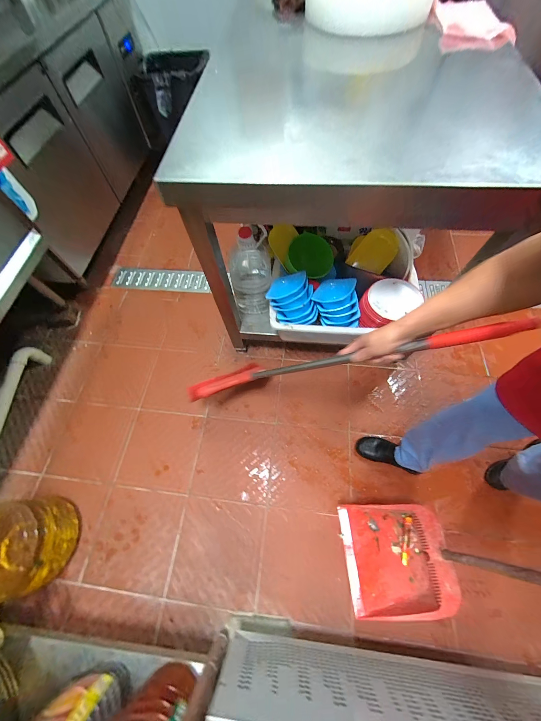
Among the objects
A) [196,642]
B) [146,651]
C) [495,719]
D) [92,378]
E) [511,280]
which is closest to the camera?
[511,280]

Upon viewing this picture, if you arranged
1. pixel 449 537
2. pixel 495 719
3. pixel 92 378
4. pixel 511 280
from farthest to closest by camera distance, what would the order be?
pixel 92 378
pixel 449 537
pixel 495 719
pixel 511 280

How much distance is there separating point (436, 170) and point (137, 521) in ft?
3.952

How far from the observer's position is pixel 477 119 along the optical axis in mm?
1042

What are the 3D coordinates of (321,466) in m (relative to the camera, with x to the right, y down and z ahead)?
(0.188, 0.392, 0.935)

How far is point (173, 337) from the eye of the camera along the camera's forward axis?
116.8 cm

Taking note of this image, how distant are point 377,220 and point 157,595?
115.5 centimetres

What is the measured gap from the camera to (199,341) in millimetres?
1180

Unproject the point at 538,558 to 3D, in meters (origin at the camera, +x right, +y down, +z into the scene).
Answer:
(0.791, 0.583, 0.746)

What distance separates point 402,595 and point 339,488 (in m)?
0.303

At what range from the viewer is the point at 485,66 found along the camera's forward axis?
91.7cm

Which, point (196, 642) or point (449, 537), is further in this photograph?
point (449, 537)

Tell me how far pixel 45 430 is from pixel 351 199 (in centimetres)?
123.3

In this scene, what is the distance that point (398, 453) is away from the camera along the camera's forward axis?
2.789ft

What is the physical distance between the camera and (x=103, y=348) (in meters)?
1.111

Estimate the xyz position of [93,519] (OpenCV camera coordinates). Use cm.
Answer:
(-59.3, 53.3, 84.9)

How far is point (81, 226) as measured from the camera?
1353mm

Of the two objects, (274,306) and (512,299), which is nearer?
(512,299)

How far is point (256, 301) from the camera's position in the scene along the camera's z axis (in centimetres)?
94.2

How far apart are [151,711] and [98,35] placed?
5.383ft

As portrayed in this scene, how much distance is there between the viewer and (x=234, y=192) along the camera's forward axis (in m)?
0.449

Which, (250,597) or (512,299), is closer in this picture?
(512,299)

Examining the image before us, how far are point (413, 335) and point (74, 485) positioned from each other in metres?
1.150
